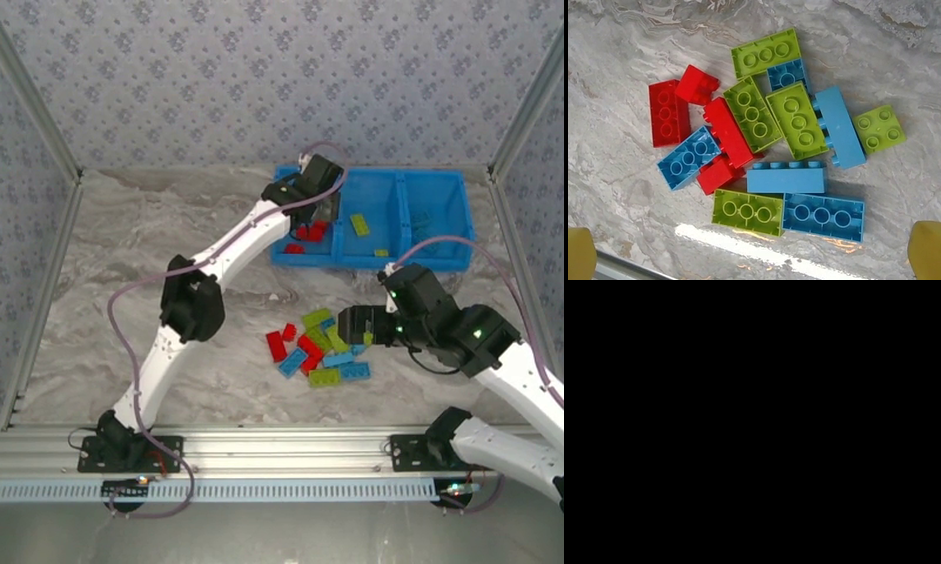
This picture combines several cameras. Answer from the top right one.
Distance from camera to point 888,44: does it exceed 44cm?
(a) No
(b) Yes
(a)

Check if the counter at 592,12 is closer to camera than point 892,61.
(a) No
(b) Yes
(a)

